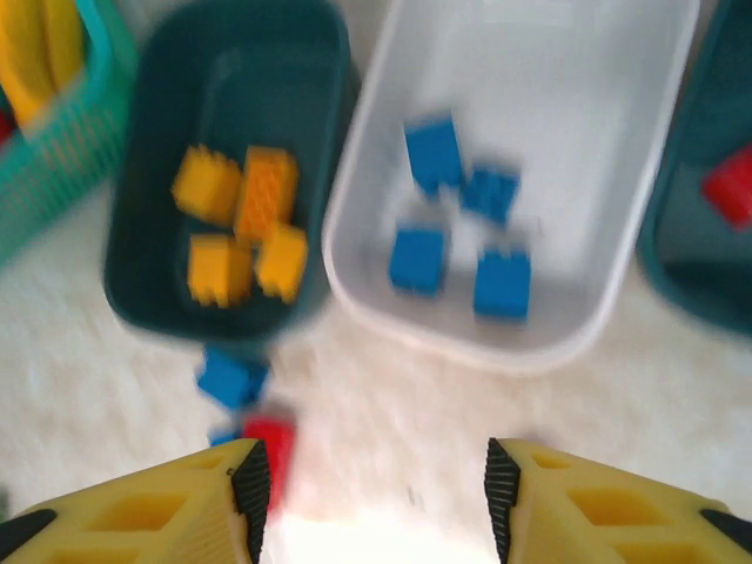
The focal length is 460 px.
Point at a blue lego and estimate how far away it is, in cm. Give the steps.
Location: (502, 281)
Edge pixels: (500, 317), (505, 255)
Size in the image = √((505 - 500)² + (317 - 255)²) = 62 px
Actual size ≈ 3.7 cm
Depth = focal length · actual size / size in the image = 460 · 3.7 / 62 = 27.5 cm
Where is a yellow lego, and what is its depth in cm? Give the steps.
Location: (270, 181)
Edge pixels: (259, 240), (275, 149)
Size in the image = √((275 - 259)² + (240 - 149)²) = 92 px
Actual size ≈ 6.7 cm
Depth = focal length · actual size / size in the image = 460 · 6.7 / 92 = 33.5 cm
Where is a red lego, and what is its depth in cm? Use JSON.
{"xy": [726, 188], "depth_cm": 25.9}
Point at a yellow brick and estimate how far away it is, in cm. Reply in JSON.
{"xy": [280, 267], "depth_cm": 31.9}
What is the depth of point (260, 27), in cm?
34.5
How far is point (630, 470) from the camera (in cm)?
27.9
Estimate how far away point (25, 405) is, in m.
0.427
